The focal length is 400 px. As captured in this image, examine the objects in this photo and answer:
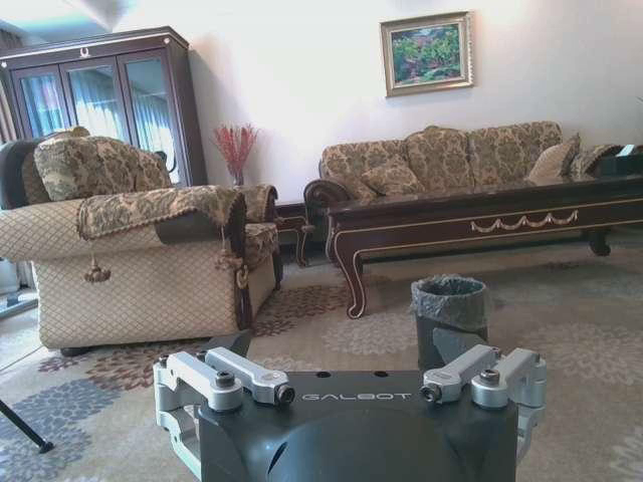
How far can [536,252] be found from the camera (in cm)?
268.1

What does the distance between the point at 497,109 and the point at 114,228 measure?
3.388 metres

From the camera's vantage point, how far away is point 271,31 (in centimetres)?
359.4

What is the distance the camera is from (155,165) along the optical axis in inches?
90.84

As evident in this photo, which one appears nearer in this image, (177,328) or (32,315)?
(177,328)

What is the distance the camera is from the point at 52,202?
5.347 ft

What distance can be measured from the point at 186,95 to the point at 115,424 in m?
3.066

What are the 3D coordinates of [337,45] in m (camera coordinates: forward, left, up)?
(3.578, -0.127, 1.822)

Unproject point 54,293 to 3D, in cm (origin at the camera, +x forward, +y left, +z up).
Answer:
(164.9, 112.7, -20.0)

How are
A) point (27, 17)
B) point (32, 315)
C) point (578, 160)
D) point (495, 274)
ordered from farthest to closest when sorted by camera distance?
1. point (27, 17)
2. point (578, 160)
3. point (32, 315)
4. point (495, 274)

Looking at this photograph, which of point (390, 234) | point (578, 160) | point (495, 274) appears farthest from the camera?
point (578, 160)

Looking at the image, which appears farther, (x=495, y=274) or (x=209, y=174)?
(x=209, y=174)

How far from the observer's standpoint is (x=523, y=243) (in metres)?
2.807

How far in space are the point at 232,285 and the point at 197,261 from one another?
6.74 inches

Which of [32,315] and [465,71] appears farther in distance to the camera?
[465,71]

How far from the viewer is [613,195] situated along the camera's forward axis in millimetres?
1659

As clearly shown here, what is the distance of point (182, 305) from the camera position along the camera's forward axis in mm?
1621

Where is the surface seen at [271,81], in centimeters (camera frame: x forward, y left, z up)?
(366.3, 47.6, 152.7)

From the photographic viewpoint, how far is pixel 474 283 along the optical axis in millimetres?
1253

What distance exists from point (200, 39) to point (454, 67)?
2.342 meters

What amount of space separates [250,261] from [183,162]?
2005 mm

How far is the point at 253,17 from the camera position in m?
3.584

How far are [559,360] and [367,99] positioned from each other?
2982 mm
